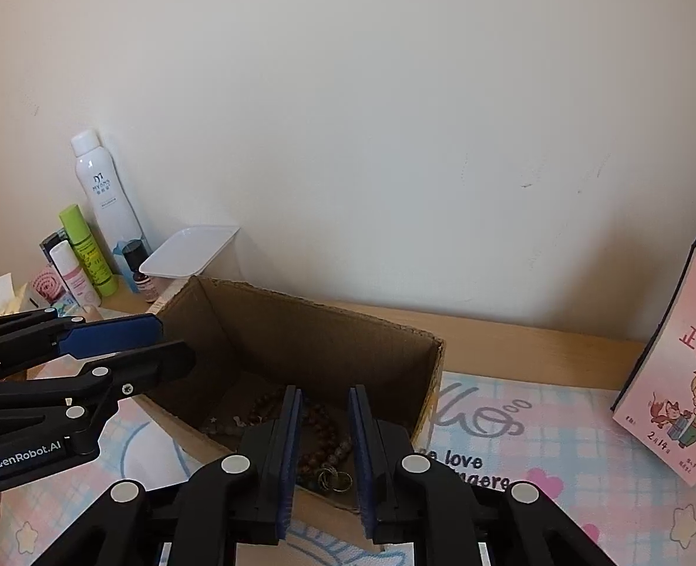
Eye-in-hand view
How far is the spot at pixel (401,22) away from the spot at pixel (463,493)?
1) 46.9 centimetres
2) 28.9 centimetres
2
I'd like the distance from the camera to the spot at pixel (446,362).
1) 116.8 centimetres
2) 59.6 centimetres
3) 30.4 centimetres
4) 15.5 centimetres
3
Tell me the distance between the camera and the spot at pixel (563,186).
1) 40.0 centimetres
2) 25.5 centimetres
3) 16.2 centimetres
2
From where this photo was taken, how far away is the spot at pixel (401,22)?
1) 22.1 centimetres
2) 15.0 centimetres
1
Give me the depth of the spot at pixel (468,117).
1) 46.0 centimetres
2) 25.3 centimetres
2
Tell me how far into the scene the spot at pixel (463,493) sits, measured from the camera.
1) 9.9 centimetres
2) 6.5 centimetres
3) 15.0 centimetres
2
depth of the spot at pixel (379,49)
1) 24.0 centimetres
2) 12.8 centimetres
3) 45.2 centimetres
1
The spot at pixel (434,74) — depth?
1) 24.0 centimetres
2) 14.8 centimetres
1
